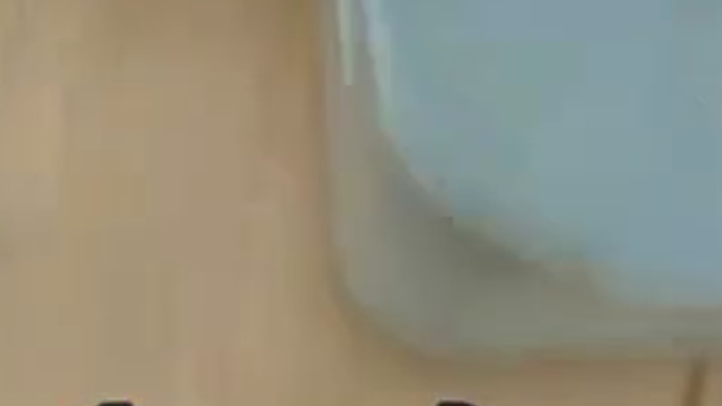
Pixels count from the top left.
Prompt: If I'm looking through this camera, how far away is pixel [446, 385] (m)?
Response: 0.195 m

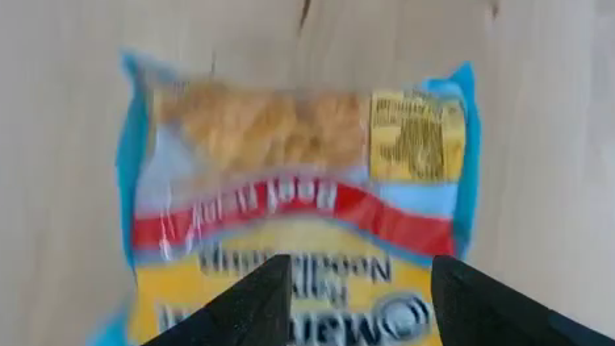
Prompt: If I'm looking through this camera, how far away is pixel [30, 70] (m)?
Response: 0.188 m

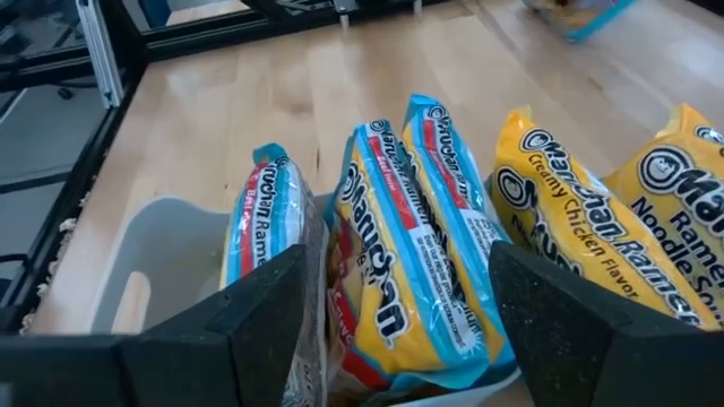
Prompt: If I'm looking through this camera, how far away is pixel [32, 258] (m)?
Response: 0.305 m

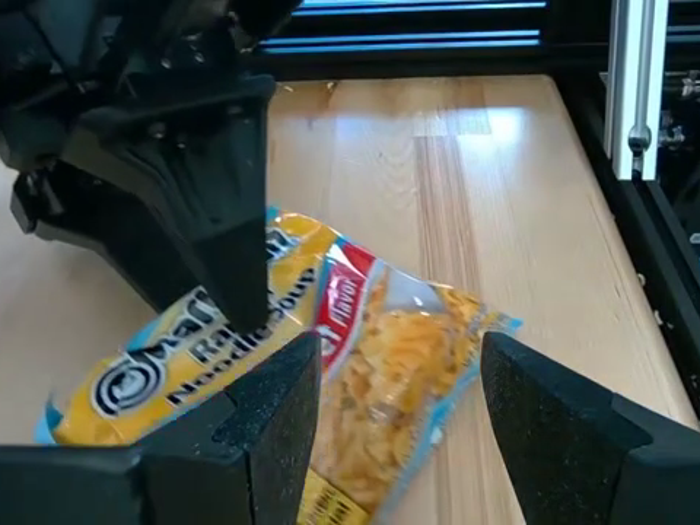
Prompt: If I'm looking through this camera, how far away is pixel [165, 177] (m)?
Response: 0.142 m

